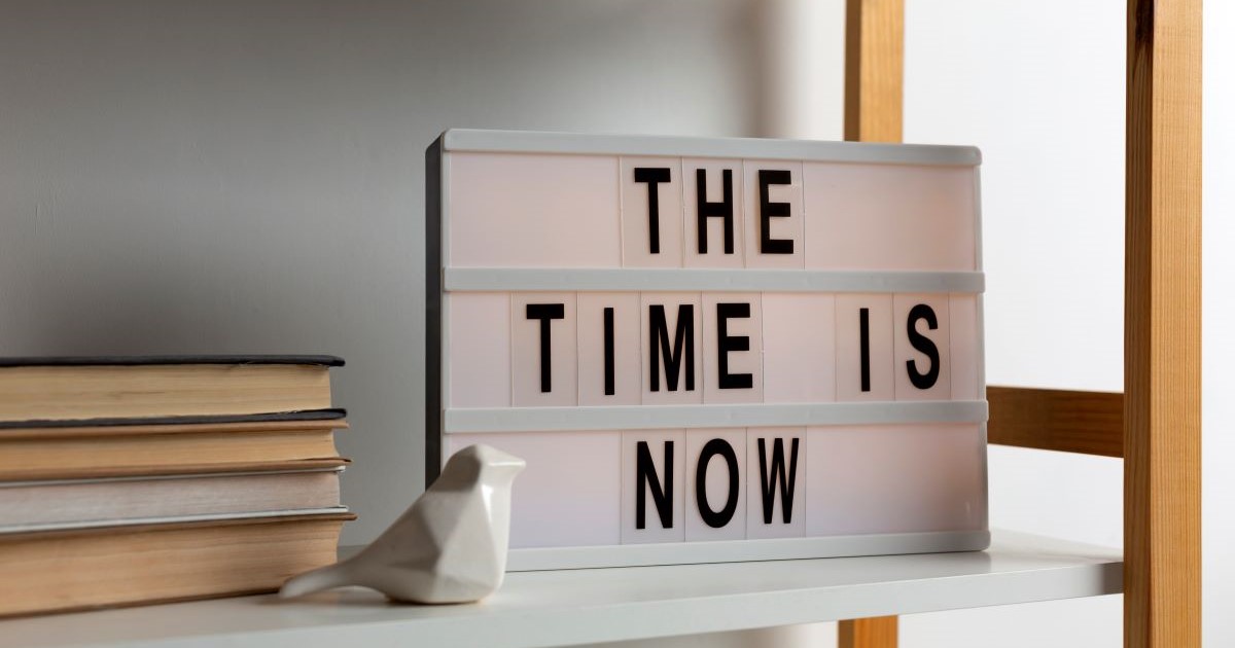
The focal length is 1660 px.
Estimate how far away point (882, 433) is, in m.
0.916
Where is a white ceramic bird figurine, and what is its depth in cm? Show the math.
Position in the image: (437, 537)
Edge pixels: (282, 597), (524, 465)
Apparent span = √((524 - 282)² + (597 - 465)²) = 276 px
Real span ≈ 12.9 cm
Depth = focal length · real span / apparent span = 1660 · 12.9 / 276 = 77.6 cm
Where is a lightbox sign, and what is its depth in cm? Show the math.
Position in the image: (712, 344)
Edge pixels: (431, 294), (980, 388)
Apparent span = √((980 - 431)² + (388 - 294)²) = 557 px
Real span ≈ 30.0 cm
Depth = focal length · real span / apparent span = 1660 · 30.0 / 557 = 89.4 cm
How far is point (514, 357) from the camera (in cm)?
87.5
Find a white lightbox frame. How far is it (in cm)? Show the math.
Position in the image: (692, 283)
Edge pixels: (425, 288), (983, 396)
Apparent span = √((983 - 425)² + (396 - 288)²) = 568 px
Real span ≈ 30.5 cm
Depth = focal length · real span / apparent span = 1660 · 30.5 / 568 = 89.1 cm
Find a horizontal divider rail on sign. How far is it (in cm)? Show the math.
Position in the image: (705, 416)
Edge pixels: (446, 420), (983, 412)
Apparent span = √((983 - 446)² + (420 - 412)²) = 537 px
Real span ≈ 28.7 cm
Depth = focal length · real span / apparent span = 1660 · 28.7 / 537 = 88.7 cm
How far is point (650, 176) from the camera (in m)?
0.895
